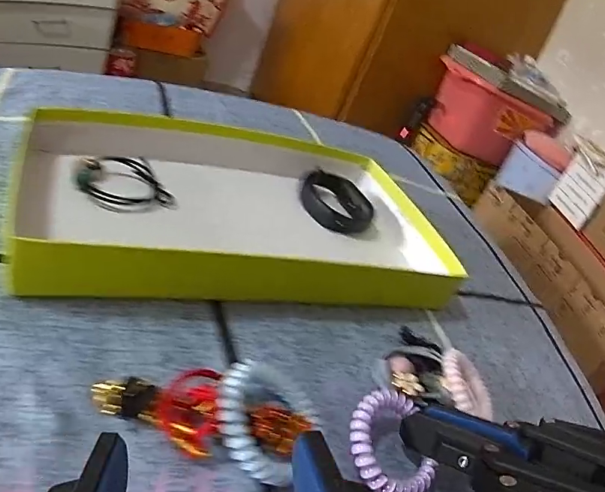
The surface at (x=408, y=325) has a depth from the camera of 28.7 centimeters.
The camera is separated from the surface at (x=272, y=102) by 164.9 centimeters.
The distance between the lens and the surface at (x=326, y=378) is 22.0 centimeters.
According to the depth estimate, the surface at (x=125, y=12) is 138.1 centimeters from the camera.
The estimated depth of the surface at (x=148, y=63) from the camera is 150.0 centimeters.
